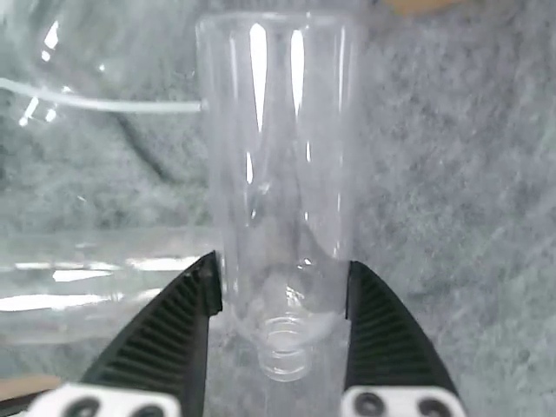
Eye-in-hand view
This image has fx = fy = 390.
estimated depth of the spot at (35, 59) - 148mm
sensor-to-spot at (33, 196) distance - 163mm
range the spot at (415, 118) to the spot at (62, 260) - 164mm
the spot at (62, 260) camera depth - 171mm
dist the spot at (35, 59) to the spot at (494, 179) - 197mm
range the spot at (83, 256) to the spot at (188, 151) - 65mm
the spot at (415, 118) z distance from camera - 167mm
